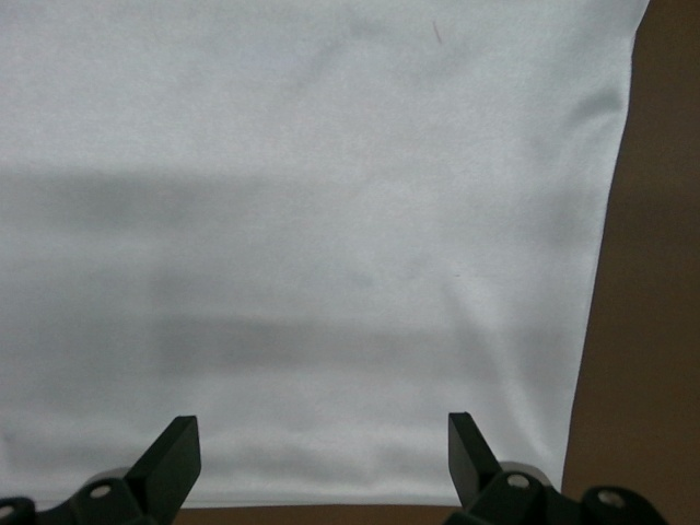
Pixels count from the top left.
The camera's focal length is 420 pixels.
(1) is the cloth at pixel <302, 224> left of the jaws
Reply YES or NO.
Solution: YES
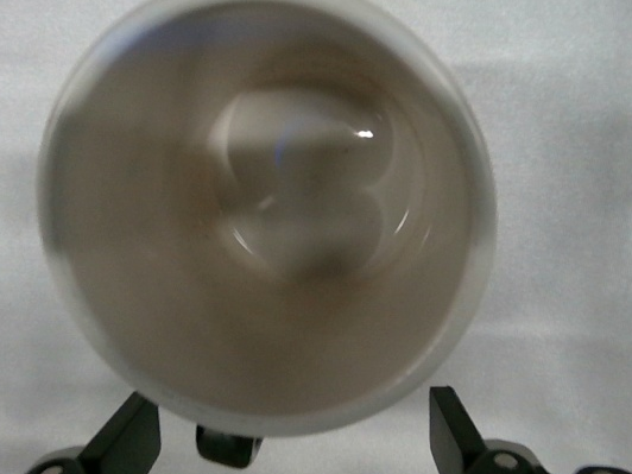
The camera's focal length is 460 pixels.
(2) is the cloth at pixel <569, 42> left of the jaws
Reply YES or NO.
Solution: NO
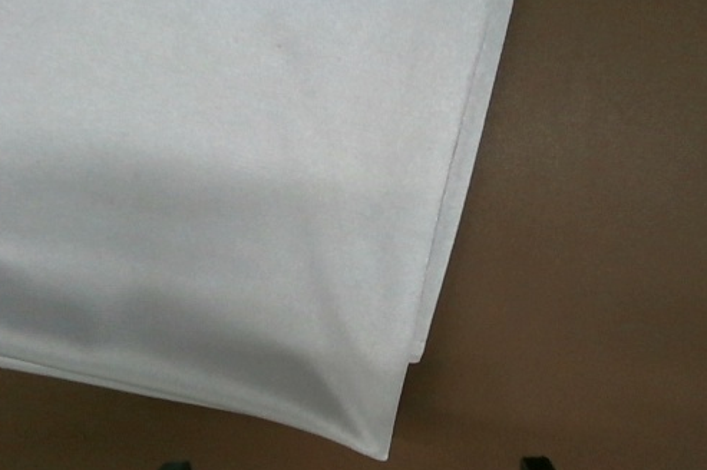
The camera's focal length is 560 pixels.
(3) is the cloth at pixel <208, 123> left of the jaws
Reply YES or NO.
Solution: YES
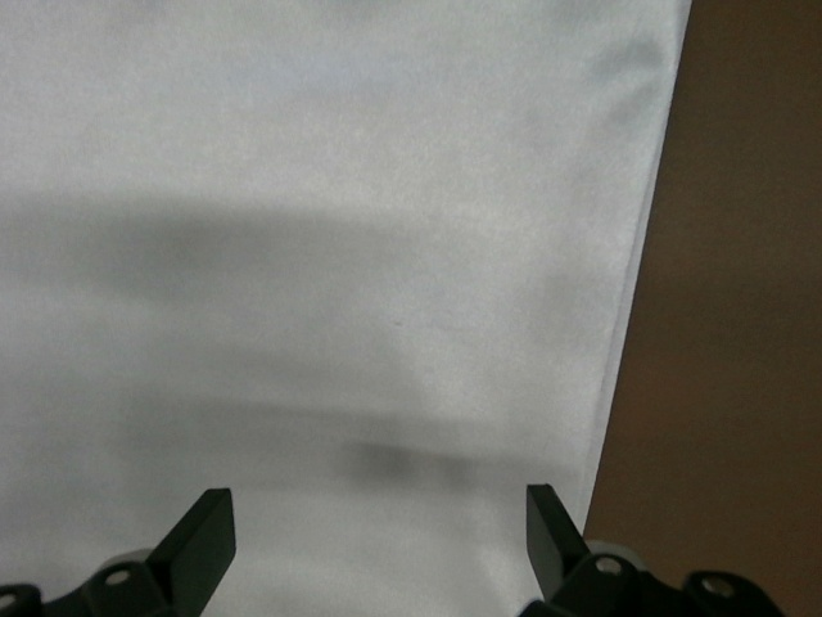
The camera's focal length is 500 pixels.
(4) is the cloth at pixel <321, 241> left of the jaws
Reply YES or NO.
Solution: YES
